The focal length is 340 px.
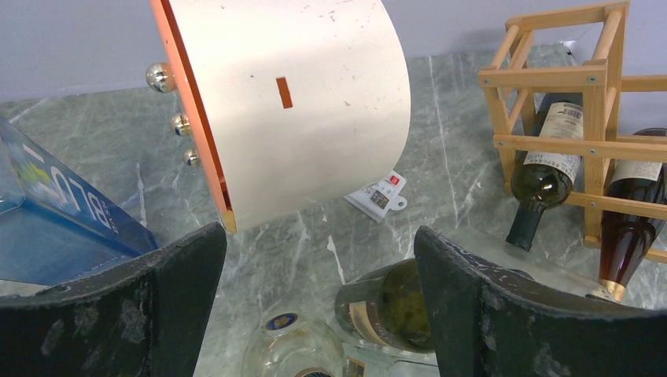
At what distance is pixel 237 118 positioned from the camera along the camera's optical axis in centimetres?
23.1

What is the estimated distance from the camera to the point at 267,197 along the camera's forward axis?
10.80 inches

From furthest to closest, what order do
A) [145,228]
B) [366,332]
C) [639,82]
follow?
1. [639,82]
2. [145,228]
3. [366,332]

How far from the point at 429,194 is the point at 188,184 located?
34.5cm

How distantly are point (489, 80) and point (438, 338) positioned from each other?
0.370 m

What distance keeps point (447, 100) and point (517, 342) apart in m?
0.573

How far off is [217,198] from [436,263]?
19.1 centimetres

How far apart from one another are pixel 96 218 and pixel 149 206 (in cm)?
19.4

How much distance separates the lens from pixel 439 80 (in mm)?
596

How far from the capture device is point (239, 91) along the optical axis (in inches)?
9.06

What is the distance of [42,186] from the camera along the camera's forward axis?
0.600 feet

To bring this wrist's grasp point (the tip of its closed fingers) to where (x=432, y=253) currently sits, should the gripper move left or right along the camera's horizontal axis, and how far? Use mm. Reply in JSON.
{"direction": "right", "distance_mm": 42}

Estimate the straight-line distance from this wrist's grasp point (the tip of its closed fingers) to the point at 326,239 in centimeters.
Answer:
31.3

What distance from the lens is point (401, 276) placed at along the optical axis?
257mm

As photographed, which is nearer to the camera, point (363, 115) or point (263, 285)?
point (363, 115)

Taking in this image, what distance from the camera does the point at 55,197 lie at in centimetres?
19.2

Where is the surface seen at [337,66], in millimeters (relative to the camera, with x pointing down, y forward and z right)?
(-94, 256, 4)

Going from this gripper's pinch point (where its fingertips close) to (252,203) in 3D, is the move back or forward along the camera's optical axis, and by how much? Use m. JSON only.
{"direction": "forward", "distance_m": 0.123}

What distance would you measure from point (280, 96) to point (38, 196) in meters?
0.150

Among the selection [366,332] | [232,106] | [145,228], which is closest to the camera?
[232,106]

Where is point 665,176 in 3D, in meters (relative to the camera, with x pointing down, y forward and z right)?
(-0.020, 0.479, 0.474)

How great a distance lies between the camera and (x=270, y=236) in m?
0.445

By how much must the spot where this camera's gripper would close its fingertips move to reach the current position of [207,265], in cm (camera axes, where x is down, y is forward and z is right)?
(1.0, -2.4, -4.0)

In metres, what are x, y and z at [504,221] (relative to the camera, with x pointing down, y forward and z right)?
(0.049, 0.526, 0.268)

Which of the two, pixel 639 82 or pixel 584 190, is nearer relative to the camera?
pixel 639 82

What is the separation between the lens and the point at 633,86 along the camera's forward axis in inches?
17.35

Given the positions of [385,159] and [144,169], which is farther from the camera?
[144,169]
